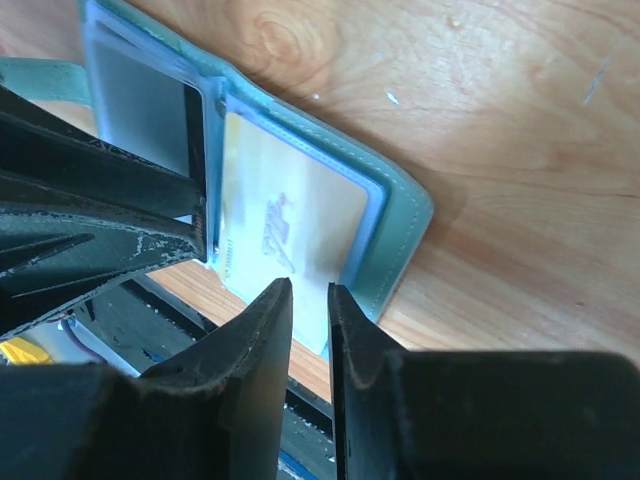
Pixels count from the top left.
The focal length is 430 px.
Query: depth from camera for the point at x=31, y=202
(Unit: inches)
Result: Approximately 4.7 in.
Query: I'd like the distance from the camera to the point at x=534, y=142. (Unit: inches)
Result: Approximately 3.8 in.
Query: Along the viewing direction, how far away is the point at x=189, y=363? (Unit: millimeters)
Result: Approximately 77 mm.
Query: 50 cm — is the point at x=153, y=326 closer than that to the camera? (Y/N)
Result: Y.
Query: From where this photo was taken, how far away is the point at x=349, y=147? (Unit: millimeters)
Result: Approximately 122 mm.
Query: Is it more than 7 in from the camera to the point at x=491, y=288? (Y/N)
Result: N.
